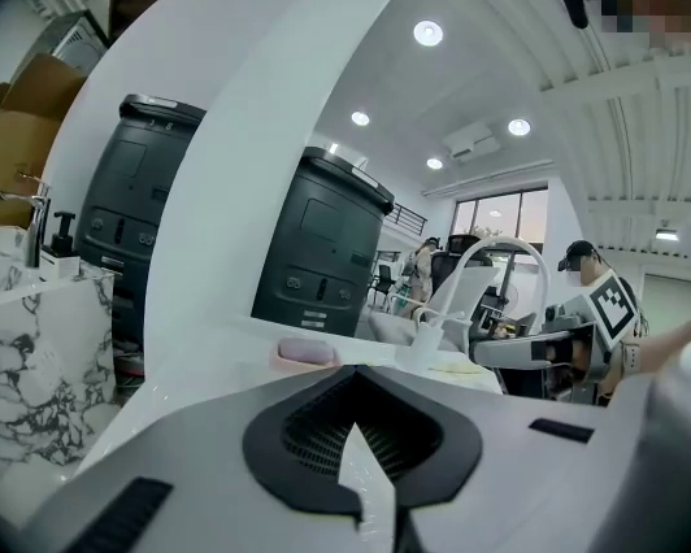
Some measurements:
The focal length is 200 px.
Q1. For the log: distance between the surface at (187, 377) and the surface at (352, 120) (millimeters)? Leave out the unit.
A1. 5928

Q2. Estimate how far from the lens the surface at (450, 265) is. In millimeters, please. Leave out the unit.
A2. 1358

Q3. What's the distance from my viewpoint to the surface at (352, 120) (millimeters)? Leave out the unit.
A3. 4301

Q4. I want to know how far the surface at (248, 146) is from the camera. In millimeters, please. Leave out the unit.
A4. 310

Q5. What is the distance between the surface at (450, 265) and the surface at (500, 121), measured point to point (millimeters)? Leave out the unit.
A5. 4765

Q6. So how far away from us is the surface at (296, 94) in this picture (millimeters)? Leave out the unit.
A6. 315

